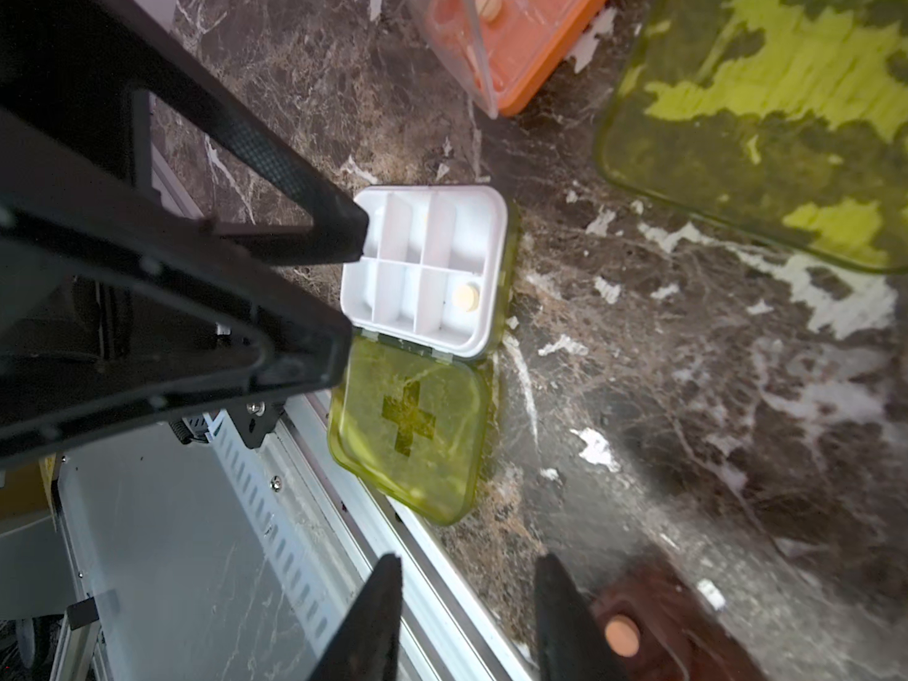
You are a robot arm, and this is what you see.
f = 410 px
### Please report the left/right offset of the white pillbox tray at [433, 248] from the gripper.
left 1.4 cm

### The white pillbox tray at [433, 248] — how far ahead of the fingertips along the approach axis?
11.4 cm

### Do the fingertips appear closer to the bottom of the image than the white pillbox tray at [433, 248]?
yes

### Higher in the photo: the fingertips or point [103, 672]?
the fingertips

